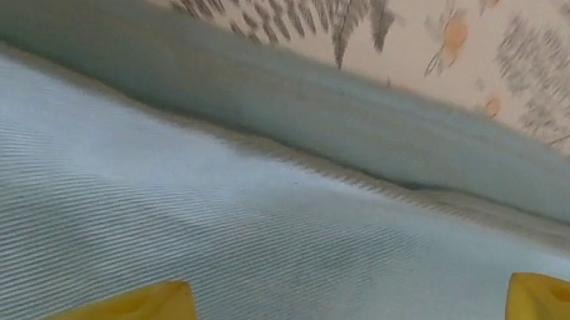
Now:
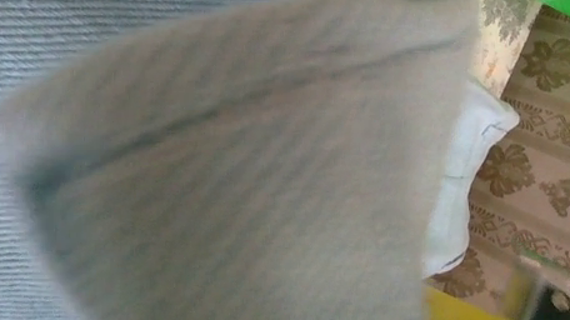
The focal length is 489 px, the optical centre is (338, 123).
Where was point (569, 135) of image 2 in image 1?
out of view
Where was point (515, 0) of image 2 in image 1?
out of view
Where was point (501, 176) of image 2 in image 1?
out of view
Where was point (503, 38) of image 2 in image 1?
out of view
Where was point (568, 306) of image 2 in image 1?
out of view
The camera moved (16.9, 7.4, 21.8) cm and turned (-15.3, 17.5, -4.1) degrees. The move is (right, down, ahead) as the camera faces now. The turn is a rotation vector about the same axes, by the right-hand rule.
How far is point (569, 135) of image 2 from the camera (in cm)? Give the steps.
Same point in image 1: out of view, so can't triangulate
Depth by eye ≈ 56.2 cm
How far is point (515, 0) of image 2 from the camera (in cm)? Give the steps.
Same point in image 1: out of view, so can't triangulate
Depth by eye ≈ 48.1 cm
